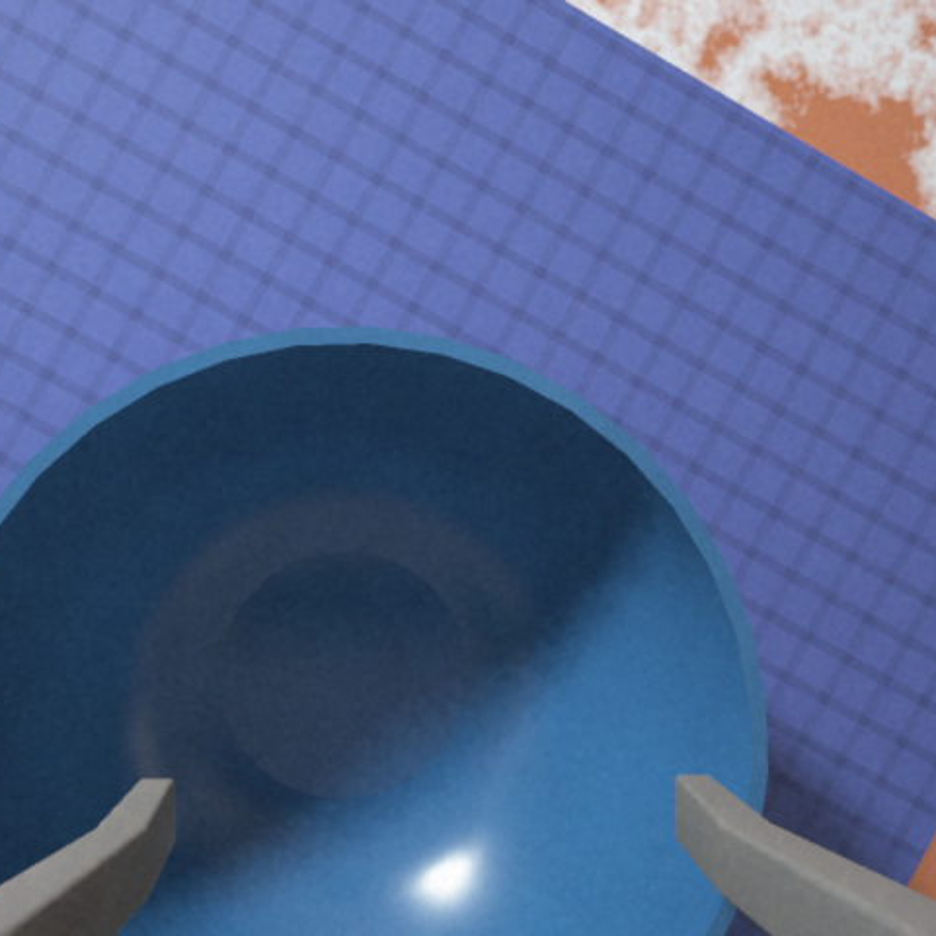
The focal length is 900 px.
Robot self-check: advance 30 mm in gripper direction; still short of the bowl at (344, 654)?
yep
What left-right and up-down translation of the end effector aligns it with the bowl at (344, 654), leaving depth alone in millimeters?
left: 15 mm, then up: 9 mm
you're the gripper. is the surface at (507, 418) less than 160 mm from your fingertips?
yep
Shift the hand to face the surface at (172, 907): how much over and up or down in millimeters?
left: 52 mm, then down: 41 mm
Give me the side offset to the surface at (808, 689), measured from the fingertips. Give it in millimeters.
right: 101 mm
